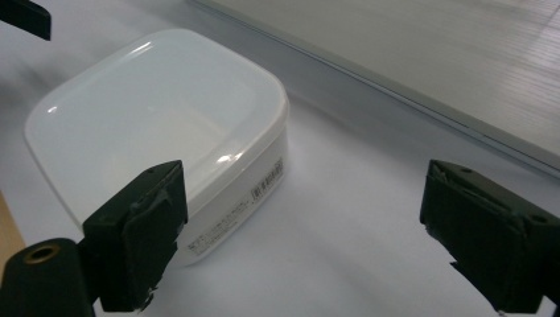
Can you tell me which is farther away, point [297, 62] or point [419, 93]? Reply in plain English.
Point [297, 62] lies farther out.

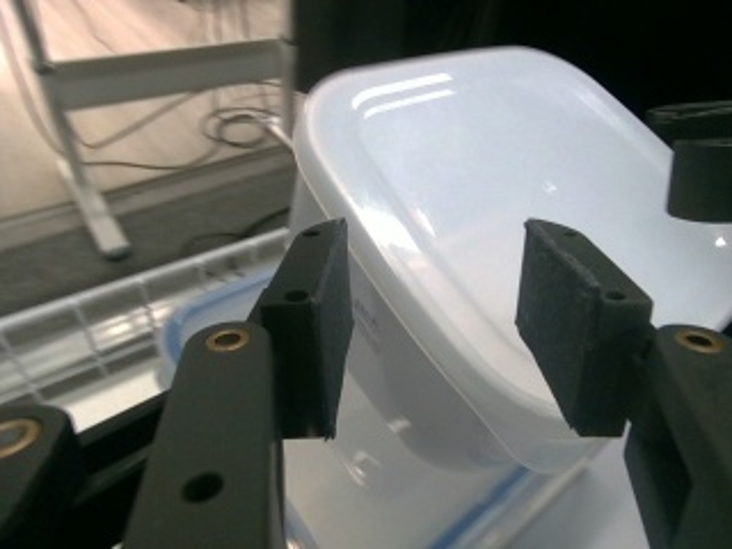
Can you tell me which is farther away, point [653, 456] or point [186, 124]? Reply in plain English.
Point [186, 124] lies farther out.

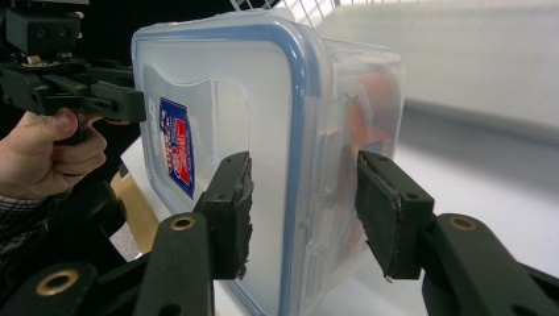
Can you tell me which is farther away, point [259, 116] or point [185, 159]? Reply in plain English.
Point [185, 159] lies farther out.

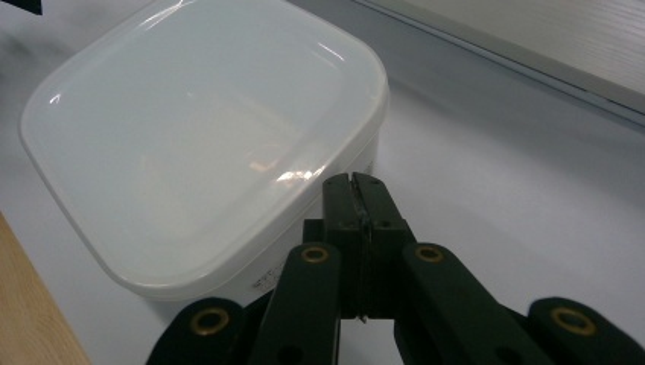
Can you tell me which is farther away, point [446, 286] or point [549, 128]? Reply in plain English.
Point [549, 128] lies farther out.

